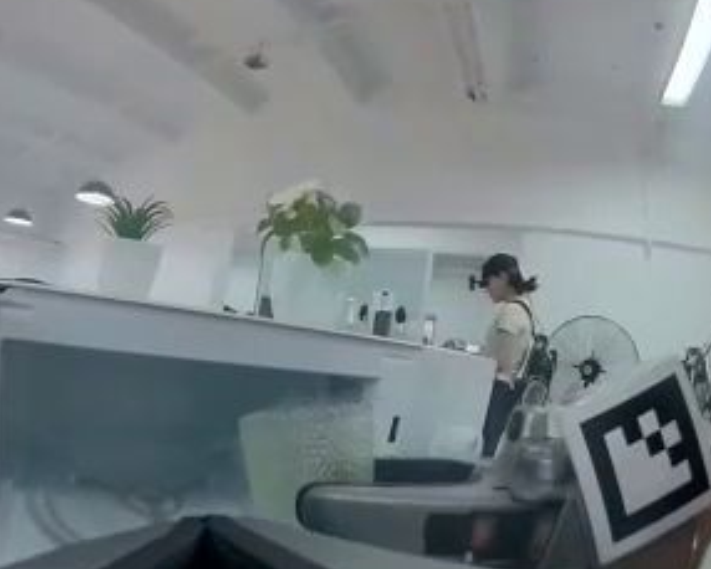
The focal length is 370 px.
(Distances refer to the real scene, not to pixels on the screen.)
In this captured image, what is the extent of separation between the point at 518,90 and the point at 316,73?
1.937 metres

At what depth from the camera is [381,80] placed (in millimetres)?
3710

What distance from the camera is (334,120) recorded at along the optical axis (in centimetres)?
411.5

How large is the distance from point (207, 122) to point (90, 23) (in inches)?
77.31

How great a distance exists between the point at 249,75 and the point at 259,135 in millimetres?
736

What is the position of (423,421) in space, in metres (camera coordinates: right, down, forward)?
(0.065, 0.119, 0.339)

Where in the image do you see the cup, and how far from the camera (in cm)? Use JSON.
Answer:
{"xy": [297, 460], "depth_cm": 19.0}

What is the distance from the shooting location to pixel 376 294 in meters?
4.316

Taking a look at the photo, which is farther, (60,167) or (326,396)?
(60,167)

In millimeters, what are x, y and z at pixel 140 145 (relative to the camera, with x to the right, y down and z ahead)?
(-2817, -2057, 4513)

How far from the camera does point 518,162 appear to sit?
3701 mm

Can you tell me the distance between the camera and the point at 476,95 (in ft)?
11.851

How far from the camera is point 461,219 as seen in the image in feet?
12.493

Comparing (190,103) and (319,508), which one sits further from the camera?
(190,103)

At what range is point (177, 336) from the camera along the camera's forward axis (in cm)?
20.4

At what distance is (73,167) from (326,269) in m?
5.949

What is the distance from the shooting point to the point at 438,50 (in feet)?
10.670

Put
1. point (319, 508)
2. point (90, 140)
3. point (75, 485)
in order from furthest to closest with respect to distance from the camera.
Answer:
point (90, 140) > point (75, 485) > point (319, 508)
